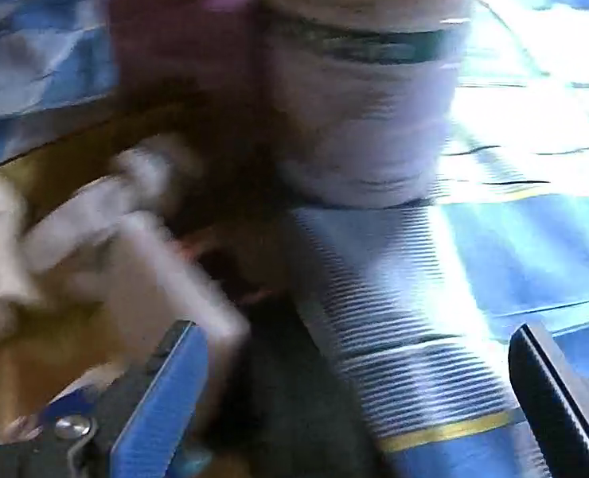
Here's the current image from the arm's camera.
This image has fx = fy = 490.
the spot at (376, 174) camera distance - 0.284 m.
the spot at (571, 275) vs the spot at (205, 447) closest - The spot at (205, 447).
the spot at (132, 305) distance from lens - 0.218 m.
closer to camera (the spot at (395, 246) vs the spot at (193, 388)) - The spot at (193, 388).
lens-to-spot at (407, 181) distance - 0.292 m.
